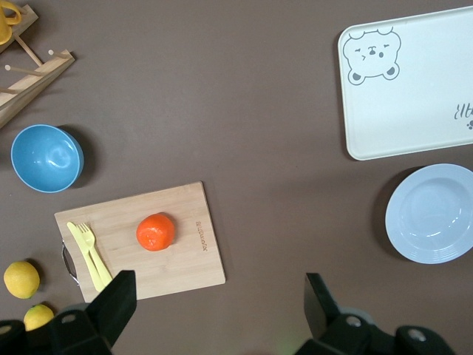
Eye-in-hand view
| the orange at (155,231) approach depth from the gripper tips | 39.2 cm |
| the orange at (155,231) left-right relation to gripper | Left |
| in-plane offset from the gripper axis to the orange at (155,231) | 15.4 cm to the left, 7.1 cm down |
